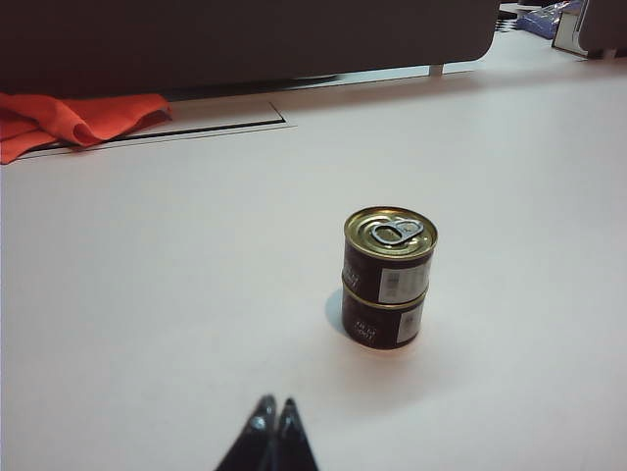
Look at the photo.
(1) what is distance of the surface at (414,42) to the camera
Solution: about 73.9cm
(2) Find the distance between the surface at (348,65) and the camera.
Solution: about 72.5cm
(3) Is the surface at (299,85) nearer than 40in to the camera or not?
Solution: yes
